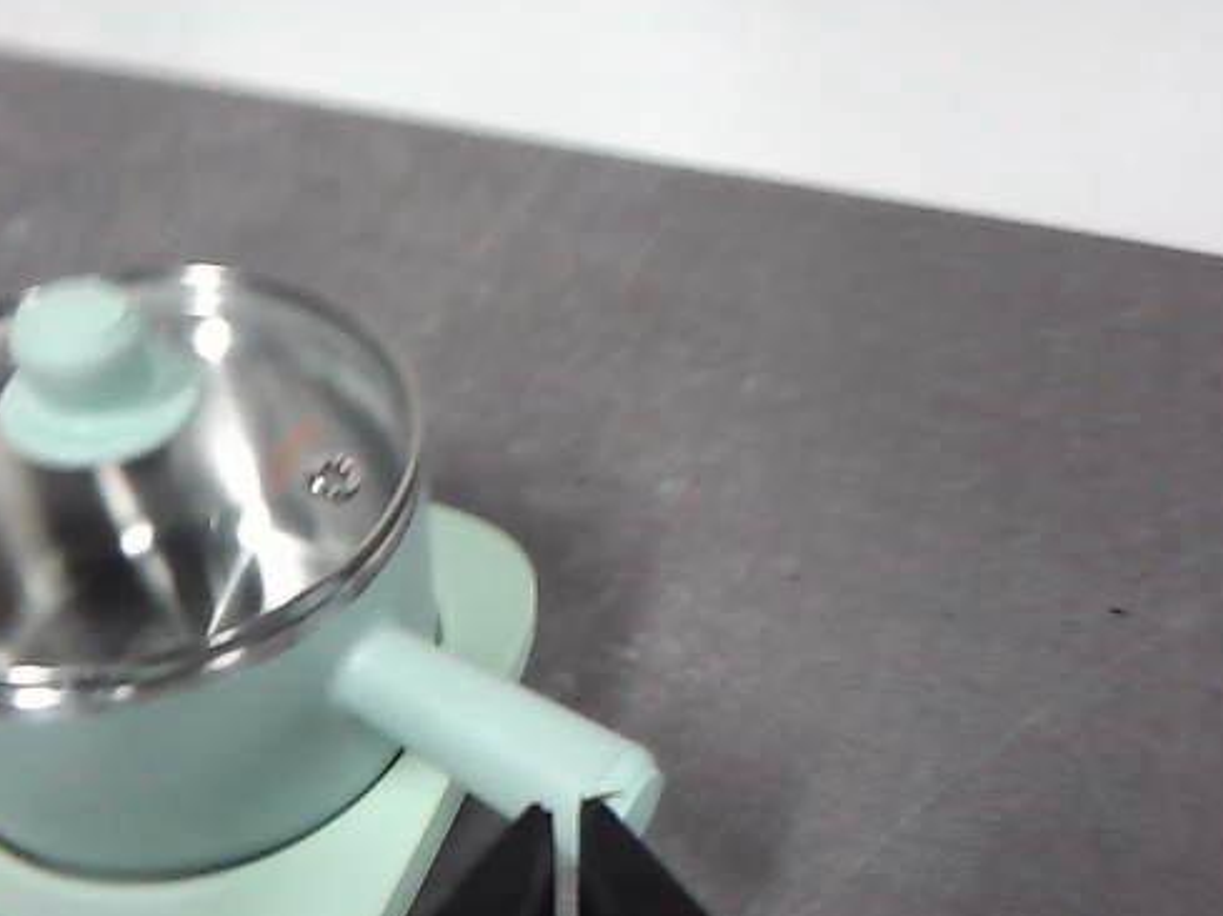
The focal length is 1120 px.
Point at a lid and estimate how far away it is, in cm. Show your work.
Pixel: (108, 491)
Endpoints: (50, 286), (164, 681)
Size in the image = √((164 - 50)² + (681 - 286)²) = 411 px
Physical size ≈ 10.1 cm
Depth = focal length · physical size / size in the image = 1120 · 10.1 / 411 = 27.5 cm
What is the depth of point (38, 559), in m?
0.285
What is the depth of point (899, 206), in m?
0.664
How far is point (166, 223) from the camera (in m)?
0.647
